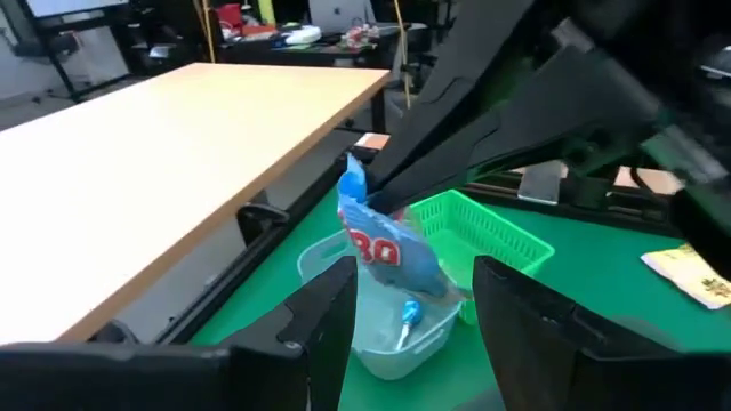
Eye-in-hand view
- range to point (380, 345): 34.8 cm
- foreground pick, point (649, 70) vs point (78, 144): point (649, 70)
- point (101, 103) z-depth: 96.0 cm
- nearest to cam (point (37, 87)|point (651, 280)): point (651, 280)
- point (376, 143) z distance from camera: 70.2 cm
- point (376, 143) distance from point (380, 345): 43.6 cm
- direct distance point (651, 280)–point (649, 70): 39.2 cm
